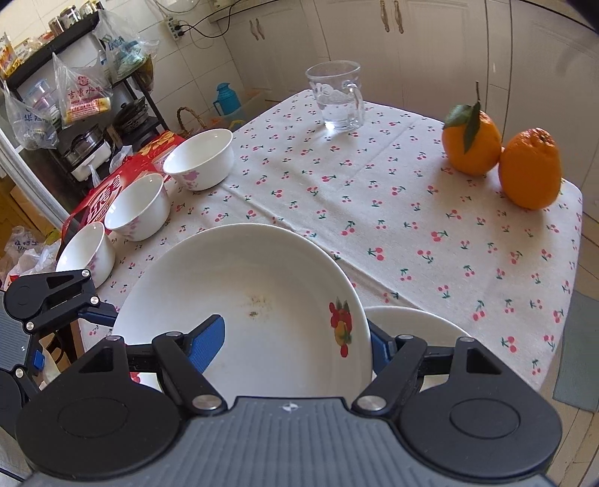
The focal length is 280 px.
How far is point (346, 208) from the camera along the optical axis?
295 mm

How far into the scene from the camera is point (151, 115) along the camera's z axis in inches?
53.05

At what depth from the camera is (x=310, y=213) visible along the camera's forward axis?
307 mm

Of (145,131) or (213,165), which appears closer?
(213,165)

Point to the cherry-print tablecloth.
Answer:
(374, 195)

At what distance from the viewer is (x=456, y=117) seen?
0.22 meters

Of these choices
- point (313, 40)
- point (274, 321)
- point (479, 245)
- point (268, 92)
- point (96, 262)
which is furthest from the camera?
point (268, 92)

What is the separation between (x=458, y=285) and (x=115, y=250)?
438 mm

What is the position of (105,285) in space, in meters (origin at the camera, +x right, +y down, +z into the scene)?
(-0.268, 0.040, 0.339)

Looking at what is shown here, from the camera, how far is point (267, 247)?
15.9cm

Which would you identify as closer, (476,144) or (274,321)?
(274,321)

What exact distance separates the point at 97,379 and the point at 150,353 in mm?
28

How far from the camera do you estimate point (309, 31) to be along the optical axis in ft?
3.31

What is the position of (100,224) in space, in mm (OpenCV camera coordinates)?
(-275, -48, 336)

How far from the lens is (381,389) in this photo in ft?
0.20

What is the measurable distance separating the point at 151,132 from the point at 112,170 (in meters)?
0.63

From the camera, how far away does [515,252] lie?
0.687ft

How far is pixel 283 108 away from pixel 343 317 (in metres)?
0.49

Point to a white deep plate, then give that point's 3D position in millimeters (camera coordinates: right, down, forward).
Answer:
(243, 292), at (-28, 21, 166)

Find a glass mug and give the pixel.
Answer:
[339, 99]

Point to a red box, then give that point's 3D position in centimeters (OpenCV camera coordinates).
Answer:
[112,187], at (-45.4, -17.8, 59.5)
